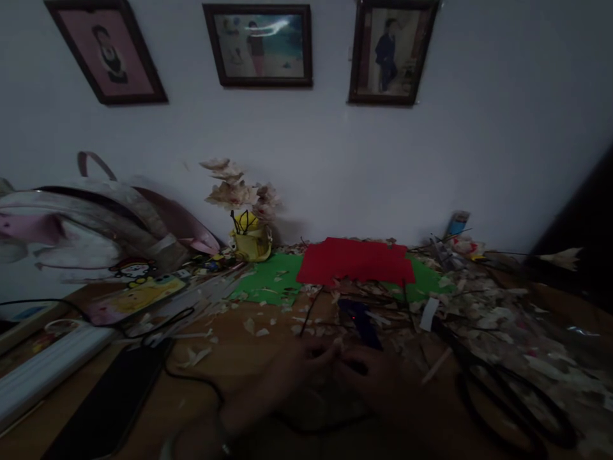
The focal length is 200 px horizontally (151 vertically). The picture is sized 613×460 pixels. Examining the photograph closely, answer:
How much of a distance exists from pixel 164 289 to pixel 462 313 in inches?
25.46

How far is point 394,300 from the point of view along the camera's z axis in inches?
17.07

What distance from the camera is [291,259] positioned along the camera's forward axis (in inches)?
23.73

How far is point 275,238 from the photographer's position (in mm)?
681

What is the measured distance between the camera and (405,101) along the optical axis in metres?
0.441

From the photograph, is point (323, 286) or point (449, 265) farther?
point (449, 265)

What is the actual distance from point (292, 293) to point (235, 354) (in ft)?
0.567

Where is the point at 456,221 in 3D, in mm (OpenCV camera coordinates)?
(469, -34, 579)

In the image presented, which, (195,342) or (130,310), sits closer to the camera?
(195,342)

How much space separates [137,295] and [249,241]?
27.0 centimetres

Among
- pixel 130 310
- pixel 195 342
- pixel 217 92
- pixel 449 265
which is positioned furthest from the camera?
pixel 449 265

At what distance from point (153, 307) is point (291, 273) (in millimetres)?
296

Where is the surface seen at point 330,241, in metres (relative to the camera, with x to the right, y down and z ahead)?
(0.076, 0.049, 0.607)

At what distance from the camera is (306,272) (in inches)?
20.63

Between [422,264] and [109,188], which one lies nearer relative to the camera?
[109,188]

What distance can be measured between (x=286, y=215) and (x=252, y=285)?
0.965 ft

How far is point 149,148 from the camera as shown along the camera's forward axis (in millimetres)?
569

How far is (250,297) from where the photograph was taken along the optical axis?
1.542ft

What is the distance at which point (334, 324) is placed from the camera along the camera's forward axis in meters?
0.385

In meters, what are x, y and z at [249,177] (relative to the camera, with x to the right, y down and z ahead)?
(-0.168, -0.209, 0.616)

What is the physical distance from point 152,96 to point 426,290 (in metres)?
0.864

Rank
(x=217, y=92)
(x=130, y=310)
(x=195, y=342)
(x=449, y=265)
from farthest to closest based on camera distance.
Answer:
(x=449, y=265)
(x=217, y=92)
(x=130, y=310)
(x=195, y=342)

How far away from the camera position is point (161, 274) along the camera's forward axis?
531 millimetres
